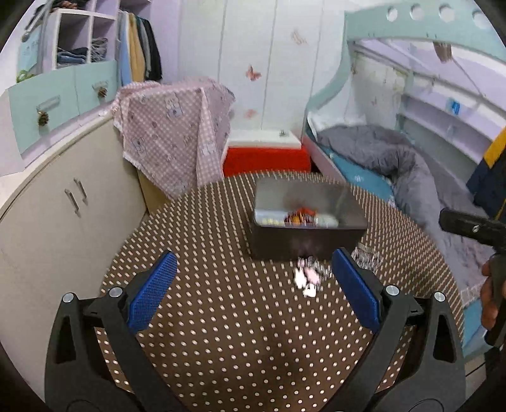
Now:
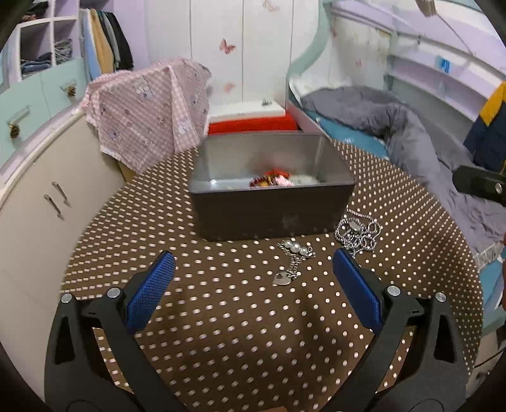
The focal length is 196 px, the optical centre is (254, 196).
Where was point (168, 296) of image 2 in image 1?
[220, 301]
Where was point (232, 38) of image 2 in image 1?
[258, 65]
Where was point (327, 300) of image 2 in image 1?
[340, 309]
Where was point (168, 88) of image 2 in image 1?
[198, 109]
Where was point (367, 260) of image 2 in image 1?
hidden
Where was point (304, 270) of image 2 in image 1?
[324, 287]
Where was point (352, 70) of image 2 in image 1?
[368, 108]
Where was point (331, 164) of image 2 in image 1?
[350, 210]
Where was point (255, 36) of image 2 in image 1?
[280, 67]
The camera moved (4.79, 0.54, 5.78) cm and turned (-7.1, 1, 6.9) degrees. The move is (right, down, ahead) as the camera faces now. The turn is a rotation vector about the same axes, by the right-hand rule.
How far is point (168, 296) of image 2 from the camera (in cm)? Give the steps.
Same point in image 1: (220, 301)
Lens distortion: too large to triangulate
Depth by eye ≈ 14.5 cm
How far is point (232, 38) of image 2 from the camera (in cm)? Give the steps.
Same point in image 1: (258, 65)
Lens distortion: too large to triangulate
Depth by eye ≈ 111.6 cm
